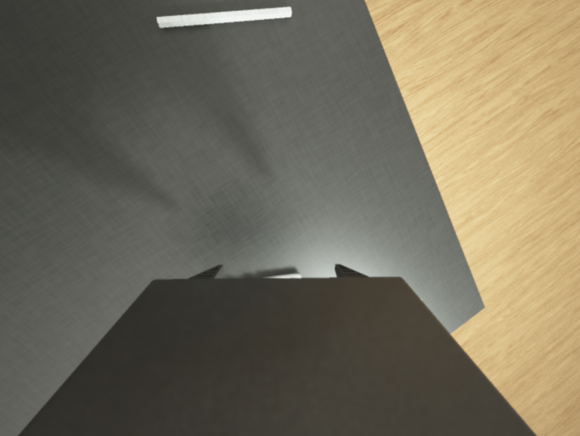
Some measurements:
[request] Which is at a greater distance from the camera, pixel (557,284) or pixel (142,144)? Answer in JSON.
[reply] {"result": "pixel (557,284)"}
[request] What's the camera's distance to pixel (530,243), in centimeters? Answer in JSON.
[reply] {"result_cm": 115.6}
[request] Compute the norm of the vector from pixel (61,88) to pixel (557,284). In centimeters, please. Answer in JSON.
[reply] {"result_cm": 193.2}
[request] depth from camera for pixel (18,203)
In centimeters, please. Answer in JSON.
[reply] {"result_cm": 14.2}
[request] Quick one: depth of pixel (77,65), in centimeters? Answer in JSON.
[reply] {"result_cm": 13.5}
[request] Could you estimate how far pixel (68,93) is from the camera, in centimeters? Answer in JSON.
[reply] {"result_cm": 13.7}
